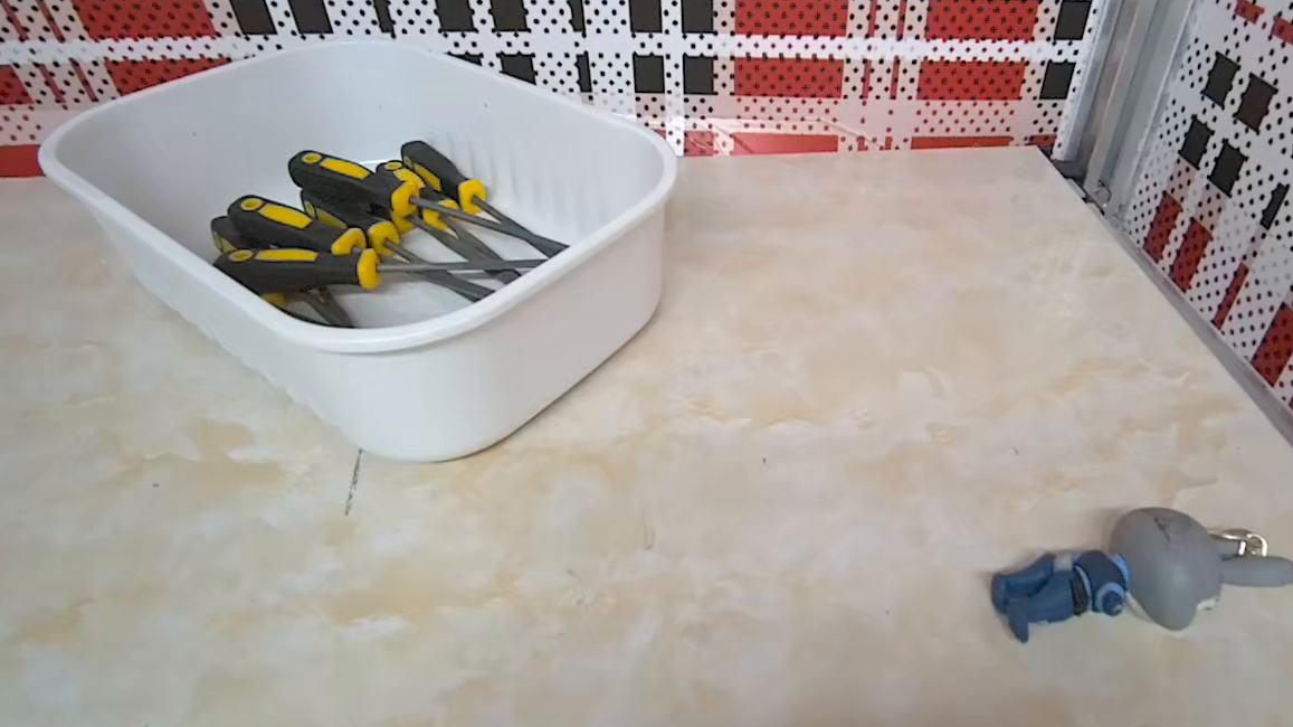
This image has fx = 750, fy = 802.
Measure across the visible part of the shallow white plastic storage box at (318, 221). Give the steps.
Physical size ~ 24.3 cm
Opposite edges: (55, 130), (635, 332)
Apparent size = sqrt((635 - 55)**2 + (332 - 130)**2) = 614 px
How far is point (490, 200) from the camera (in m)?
0.408
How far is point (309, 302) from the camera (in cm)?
33.8
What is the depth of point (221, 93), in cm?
35.5
